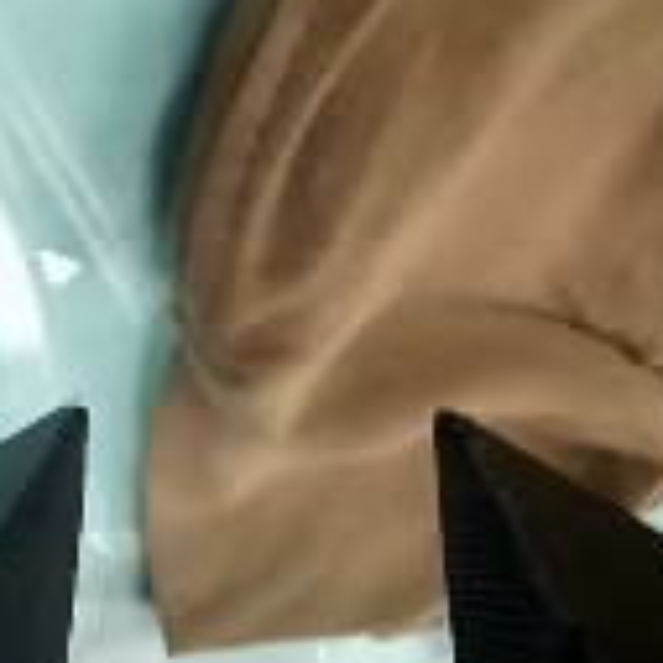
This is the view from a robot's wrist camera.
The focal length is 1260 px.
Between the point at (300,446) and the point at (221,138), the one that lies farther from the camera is the point at (300,446).
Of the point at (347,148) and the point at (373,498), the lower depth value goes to the point at (347,148).
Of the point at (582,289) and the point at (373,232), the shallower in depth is the point at (373,232).
